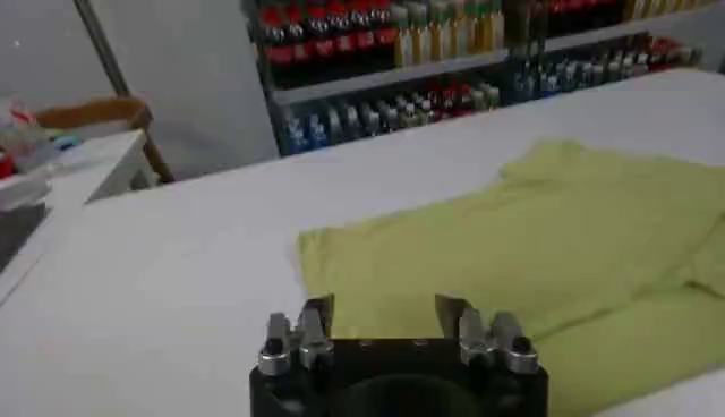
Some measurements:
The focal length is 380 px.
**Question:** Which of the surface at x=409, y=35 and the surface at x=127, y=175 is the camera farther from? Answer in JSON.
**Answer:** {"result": "surface at x=409, y=35"}

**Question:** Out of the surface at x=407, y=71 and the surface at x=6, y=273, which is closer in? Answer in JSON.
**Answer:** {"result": "surface at x=6, y=273"}

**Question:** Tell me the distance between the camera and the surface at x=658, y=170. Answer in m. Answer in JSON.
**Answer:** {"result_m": 0.47}

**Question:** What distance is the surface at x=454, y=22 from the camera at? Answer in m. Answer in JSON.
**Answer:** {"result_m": 1.33}

